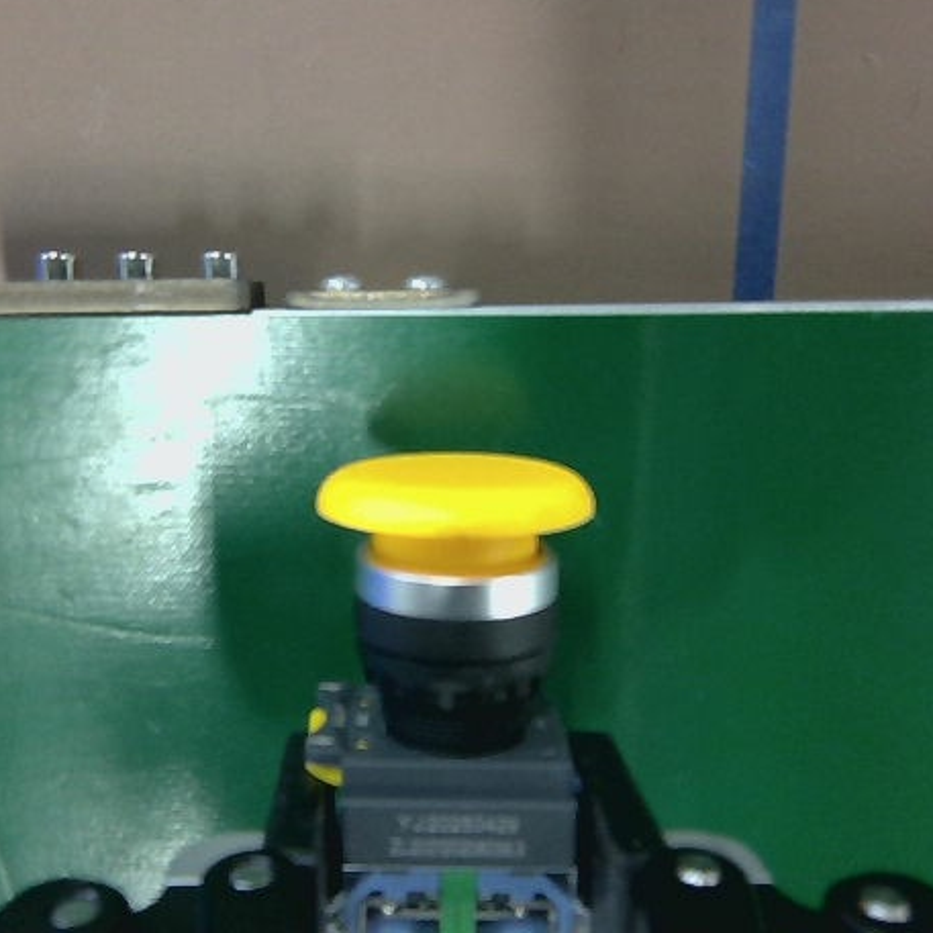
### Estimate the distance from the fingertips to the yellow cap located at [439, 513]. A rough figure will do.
5 centimetres

